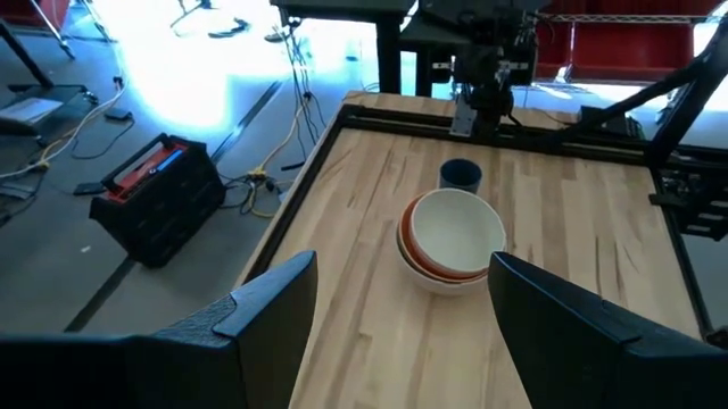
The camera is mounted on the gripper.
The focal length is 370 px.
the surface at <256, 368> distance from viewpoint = 6 cm
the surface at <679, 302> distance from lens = 62 cm
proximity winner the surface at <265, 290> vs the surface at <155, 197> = the surface at <265, 290>
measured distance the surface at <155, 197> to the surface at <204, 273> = 41 cm
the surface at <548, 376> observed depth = 8 cm
